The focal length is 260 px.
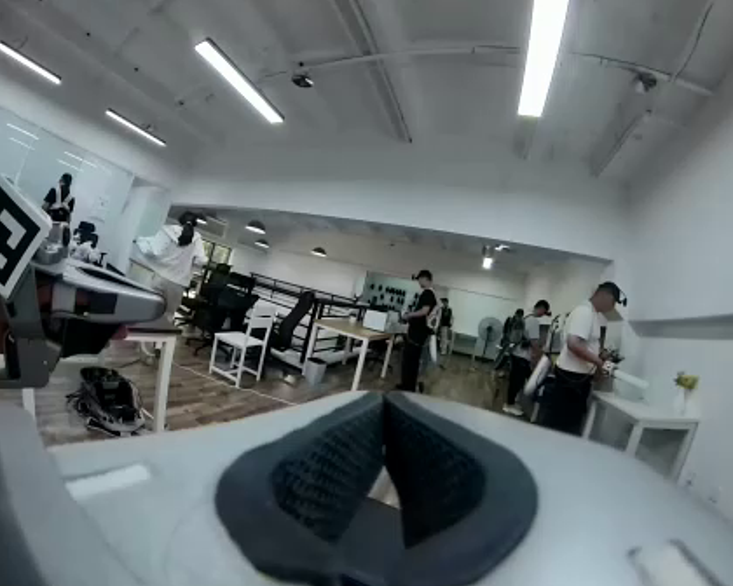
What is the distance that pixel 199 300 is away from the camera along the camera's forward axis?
3216mm

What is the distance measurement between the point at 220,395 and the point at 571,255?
4050 mm

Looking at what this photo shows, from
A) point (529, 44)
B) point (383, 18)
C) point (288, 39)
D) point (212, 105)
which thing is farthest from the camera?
point (212, 105)

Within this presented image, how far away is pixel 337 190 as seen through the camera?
3672 mm

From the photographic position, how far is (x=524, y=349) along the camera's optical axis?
11.239ft

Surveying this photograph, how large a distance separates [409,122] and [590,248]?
9.093 ft

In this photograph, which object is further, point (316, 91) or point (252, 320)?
point (316, 91)

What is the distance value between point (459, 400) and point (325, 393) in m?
2.056

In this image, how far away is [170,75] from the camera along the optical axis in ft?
8.751

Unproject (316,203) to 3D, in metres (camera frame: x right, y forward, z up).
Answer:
(-0.761, 3.774, 1.337)

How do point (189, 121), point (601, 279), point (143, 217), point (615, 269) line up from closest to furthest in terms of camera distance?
point (615, 269) → point (601, 279) → point (189, 121) → point (143, 217)

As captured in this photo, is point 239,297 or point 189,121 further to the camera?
point 189,121

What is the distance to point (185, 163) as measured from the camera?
5.235 metres

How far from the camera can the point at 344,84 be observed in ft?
8.510

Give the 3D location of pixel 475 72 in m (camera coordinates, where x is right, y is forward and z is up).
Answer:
(1.032, 1.882, 2.113)

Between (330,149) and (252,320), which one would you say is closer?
(252,320)

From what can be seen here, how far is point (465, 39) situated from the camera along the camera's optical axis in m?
1.555

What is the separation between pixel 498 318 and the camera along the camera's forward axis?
5.637 meters

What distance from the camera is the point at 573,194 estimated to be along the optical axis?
2513mm

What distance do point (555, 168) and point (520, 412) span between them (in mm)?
3441

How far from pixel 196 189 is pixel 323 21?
4643mm

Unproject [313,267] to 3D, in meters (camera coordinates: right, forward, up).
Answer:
(-1.317, 6.424, 0.611)

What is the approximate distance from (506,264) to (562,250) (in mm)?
3284
